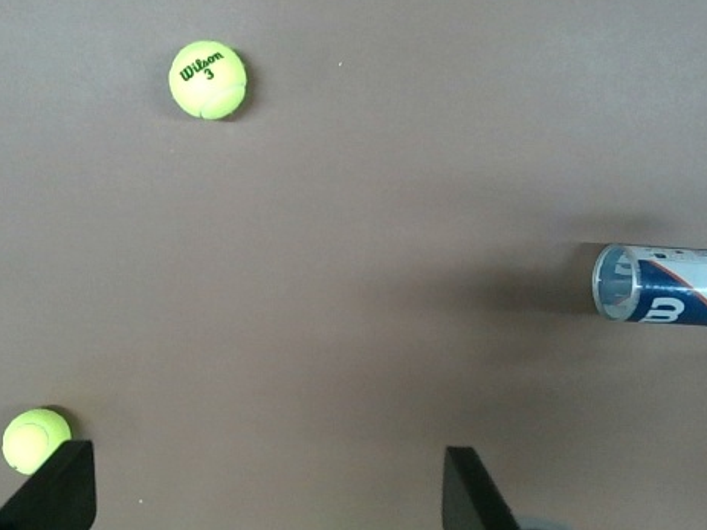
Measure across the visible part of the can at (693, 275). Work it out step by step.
Real span ≈ 7.1 cm
Endpoints: (690, 324), (695, 249)
Span in the image = sqrt((695 - 690)^2 + (324 - 249)^2) = 75 px
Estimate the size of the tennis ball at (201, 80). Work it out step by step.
Real span ≈ 6.9 cm
Endpoints: (168, 80), (246, 80)
Span in the image = 246 - 168 = 78 px
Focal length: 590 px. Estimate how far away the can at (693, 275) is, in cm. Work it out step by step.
Depth = focal length * real span / span in the image = 590 * 7.1 / 75 = 55.9 cm
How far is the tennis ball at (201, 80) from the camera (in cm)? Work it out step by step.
Depth = focal length * real span / span in the image = 590 * 6.9 / 78 = 52.2 cm
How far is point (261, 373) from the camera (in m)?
0.64
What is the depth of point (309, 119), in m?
0.58
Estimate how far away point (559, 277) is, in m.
0.61
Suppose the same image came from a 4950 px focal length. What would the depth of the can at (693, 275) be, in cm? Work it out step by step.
Depth = focal length * real span / span in the image = 4950 * 7.1 / 75 = 468.6 cm
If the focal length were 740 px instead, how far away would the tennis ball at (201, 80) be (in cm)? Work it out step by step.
Depth = focal length * real span / span in the image = 740 * 6.9 / 78 = 65.5 cm
